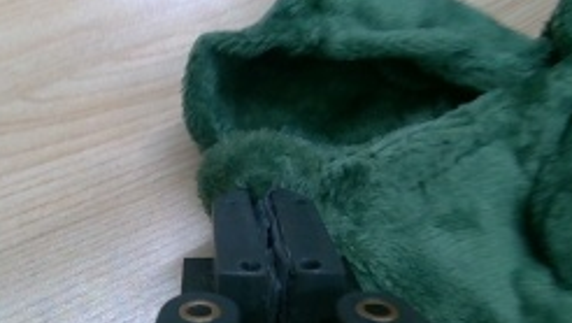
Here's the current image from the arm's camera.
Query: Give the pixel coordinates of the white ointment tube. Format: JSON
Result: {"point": null}
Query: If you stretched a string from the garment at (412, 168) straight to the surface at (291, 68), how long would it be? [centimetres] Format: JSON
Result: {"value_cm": 5.0}
